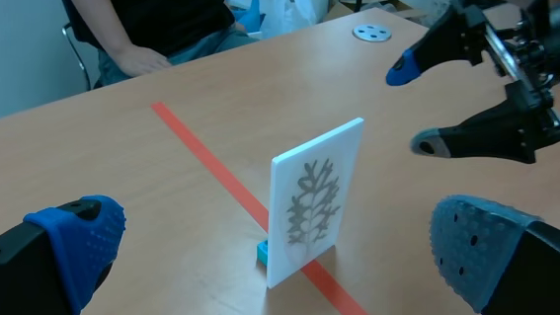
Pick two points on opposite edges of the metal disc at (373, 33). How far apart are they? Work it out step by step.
Real size ~ 7.6 cm
Edges: (353, 33), (390, 33)
Apparent size = 390 - 353 = 37 px
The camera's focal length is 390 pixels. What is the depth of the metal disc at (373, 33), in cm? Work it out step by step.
Distance from the camera = focal length * real size / apparent size = 390 * 7.6 / 37 = 80.1 cm
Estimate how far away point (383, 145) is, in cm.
52.4
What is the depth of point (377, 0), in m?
2.613
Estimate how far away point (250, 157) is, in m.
0.507
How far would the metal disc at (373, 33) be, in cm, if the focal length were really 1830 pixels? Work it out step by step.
Distance from the camera = focal length * real size / apparent size = 1830 * 7.6 / 37 = 375.9 cm
